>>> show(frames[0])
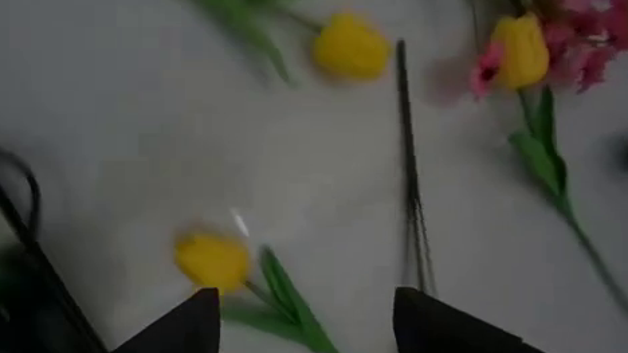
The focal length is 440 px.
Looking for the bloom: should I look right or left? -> left
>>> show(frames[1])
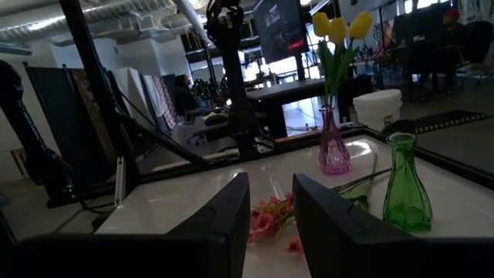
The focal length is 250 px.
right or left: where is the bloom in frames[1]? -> right
